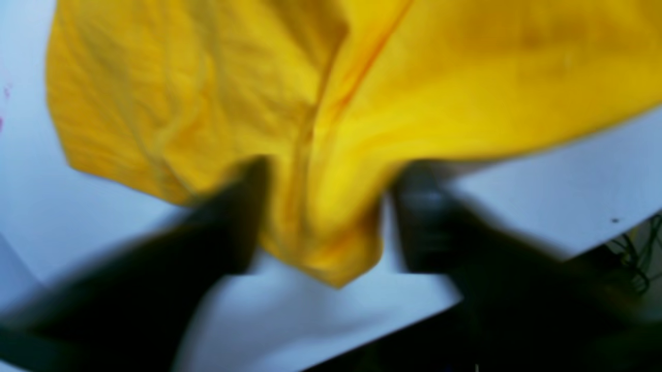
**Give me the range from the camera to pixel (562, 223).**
155mm

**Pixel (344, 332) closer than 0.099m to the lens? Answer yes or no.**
no

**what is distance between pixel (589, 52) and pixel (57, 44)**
301mm

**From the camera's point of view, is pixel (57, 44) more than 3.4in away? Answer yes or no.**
yes

